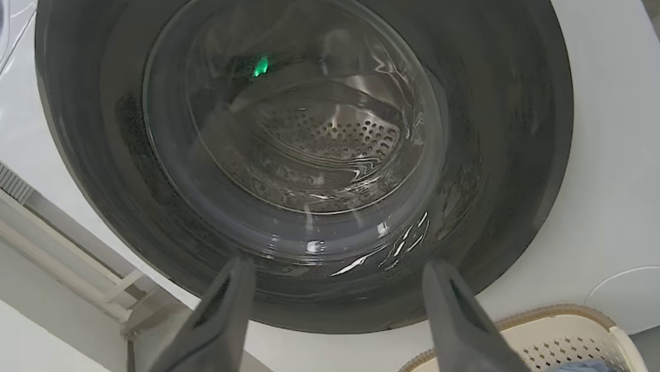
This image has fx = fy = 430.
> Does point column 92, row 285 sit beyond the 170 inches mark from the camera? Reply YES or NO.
NO
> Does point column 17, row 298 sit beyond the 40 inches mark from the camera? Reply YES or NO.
YES
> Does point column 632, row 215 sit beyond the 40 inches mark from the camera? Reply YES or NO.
NO
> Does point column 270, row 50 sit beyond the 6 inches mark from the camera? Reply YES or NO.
YES
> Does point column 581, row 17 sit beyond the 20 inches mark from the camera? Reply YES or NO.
NO
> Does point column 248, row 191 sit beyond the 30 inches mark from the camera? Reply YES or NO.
NO
